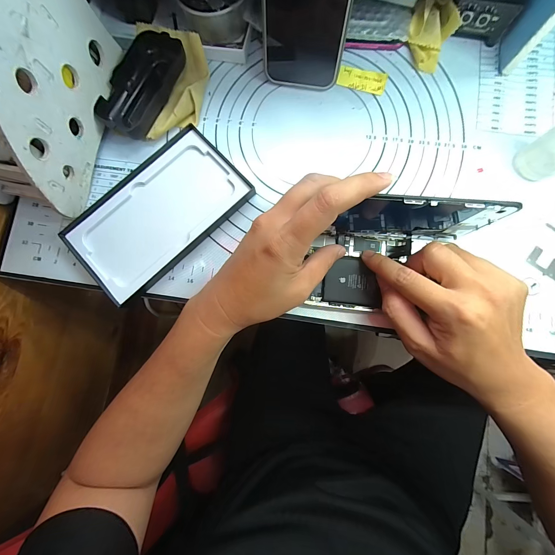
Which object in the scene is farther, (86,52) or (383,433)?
(383,433)

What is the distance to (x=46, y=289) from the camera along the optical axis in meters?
0.32

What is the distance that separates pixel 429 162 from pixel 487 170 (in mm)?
56

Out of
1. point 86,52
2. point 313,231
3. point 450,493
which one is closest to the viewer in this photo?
point 313,231

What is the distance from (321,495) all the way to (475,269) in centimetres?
26.0

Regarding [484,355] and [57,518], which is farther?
[57,518]

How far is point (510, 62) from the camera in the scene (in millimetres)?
255

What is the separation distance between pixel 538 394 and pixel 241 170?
312 mm

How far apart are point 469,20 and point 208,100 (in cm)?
26.9

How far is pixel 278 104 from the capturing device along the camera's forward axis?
0.28 meters

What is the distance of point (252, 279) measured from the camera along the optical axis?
186mm

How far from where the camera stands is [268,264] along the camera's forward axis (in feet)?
0.59

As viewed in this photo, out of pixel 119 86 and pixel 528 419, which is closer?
pixel 528 419

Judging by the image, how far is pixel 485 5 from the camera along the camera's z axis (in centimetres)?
24.2

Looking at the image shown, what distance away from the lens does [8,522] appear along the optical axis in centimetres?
31.4

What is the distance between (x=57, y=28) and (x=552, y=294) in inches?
18.88

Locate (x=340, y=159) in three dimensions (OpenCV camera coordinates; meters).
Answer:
(0.066, -0.123, 0.271)

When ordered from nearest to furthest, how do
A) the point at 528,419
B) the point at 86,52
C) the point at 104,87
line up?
the point at 528,419 → the point at 86,52 → the point at 104,87

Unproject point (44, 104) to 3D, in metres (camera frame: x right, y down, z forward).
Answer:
(-0.186, -0.138, 0.207)

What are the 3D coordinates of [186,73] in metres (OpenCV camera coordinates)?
(-0.098, -0.220, 0.280)

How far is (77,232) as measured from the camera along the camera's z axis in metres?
0.25

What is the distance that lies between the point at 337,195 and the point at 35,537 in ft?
1.10

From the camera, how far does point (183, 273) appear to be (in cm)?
25.5
